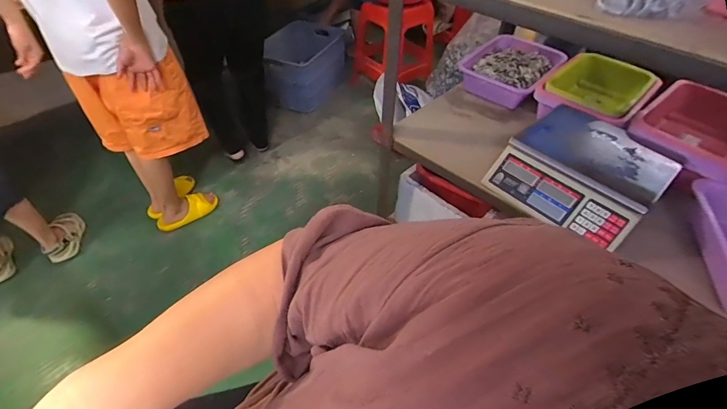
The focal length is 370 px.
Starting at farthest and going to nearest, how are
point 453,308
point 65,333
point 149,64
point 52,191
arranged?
point 52,191, point 65,333, point 149,64, point 453,308

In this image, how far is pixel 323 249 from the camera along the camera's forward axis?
29.4cm

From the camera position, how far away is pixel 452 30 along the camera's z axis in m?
2.249

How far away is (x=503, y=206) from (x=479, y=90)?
1.415 ft

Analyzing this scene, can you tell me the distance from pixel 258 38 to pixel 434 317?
4.992 ft

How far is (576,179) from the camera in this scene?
0.731 metres

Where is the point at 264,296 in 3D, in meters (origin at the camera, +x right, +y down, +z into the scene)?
(-0.077, 0.072, 0.284)

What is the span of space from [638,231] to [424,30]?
1703mm

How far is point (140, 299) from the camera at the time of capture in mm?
1219

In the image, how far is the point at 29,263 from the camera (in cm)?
131.8

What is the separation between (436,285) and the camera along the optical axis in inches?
7.11

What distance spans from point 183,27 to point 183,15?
0.040 m

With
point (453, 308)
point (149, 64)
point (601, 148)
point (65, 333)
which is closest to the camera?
point (453, 308)

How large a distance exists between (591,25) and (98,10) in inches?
39.85

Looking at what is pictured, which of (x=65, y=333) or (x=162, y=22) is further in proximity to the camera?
(x=162, y=22)

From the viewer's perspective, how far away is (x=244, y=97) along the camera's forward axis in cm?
156.5

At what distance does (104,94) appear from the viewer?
1034 mm

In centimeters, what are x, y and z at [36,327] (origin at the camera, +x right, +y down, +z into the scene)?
(-102.8, 38.5, 115.0)

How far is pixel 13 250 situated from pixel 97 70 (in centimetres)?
84.3

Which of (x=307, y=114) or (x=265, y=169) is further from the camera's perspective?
(x=307, y=114)

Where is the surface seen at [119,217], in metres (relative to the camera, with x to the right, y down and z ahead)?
(-1.000, 0.055, 1.498)

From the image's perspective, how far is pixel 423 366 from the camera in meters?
0.163

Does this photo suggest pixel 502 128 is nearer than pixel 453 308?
No
